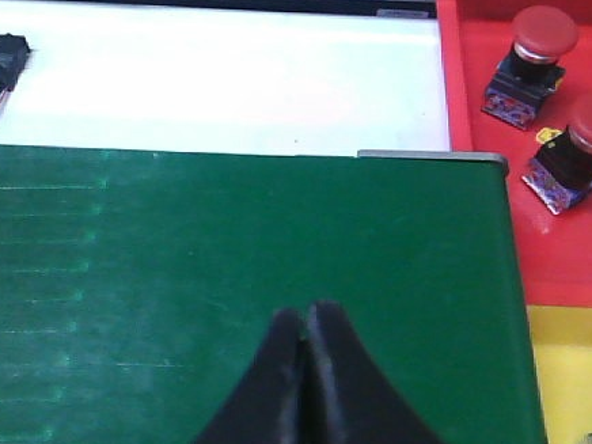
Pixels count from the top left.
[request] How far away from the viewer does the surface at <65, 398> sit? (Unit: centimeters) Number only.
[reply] 28.5
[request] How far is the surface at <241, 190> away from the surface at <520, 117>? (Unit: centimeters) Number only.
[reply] 20.3
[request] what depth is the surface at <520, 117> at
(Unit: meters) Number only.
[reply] 0.428
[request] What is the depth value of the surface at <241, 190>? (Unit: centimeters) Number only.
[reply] 33.4
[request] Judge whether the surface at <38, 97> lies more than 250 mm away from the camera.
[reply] Yes
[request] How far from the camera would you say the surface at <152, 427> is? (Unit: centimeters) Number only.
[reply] 28.0
